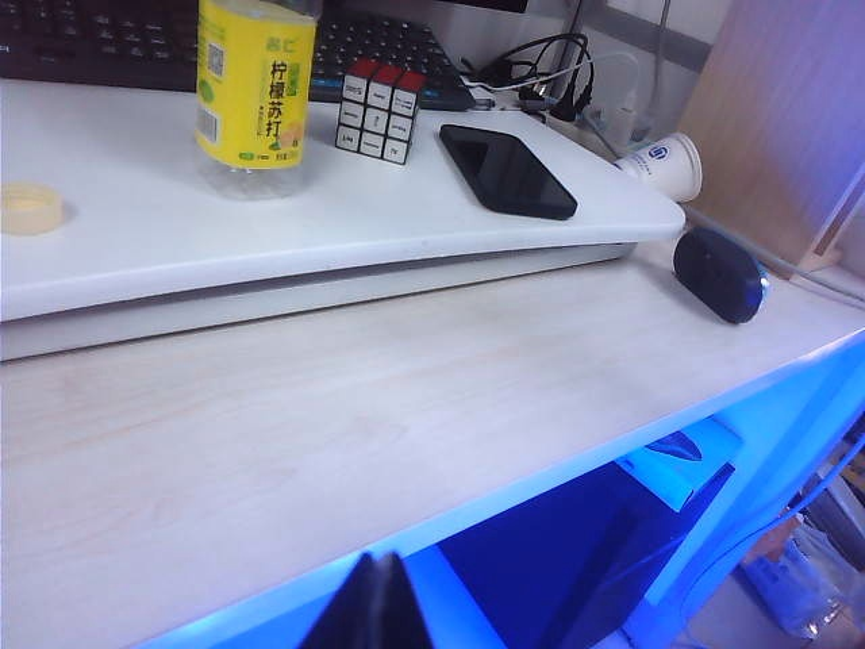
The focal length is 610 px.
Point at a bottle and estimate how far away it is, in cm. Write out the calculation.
Pixel: (257, 43)
Edge pixels: (198, 98), (307, 100)
Span in the image = √((307 − 198)² + (100 − 98)²) = 109 px
Real span ≈ 6.1 cm
Depth = focal length × real span / span in the image = 610 × 6.1 / 109 = 34.1 cm
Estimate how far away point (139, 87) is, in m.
0.486
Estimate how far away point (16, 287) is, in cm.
27.1
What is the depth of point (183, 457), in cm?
28.9
